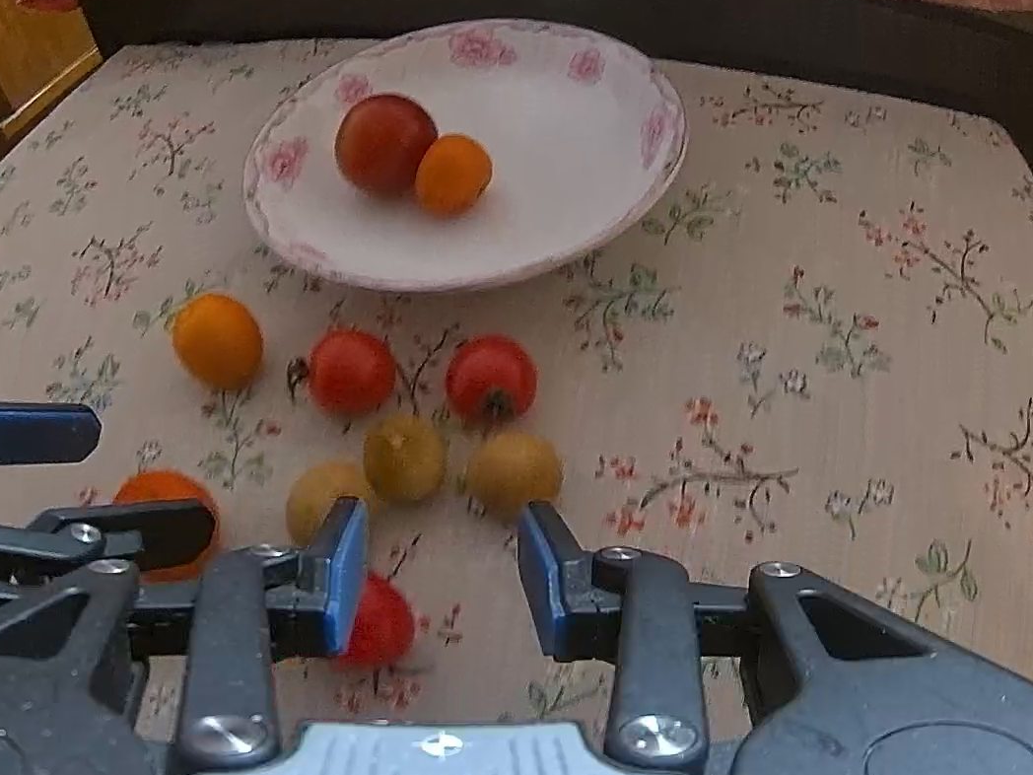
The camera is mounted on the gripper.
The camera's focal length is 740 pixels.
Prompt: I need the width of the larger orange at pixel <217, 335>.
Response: 36 mm

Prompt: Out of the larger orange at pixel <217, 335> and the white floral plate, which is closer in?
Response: the larger orange

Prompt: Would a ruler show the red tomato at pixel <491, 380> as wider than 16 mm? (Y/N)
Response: Y

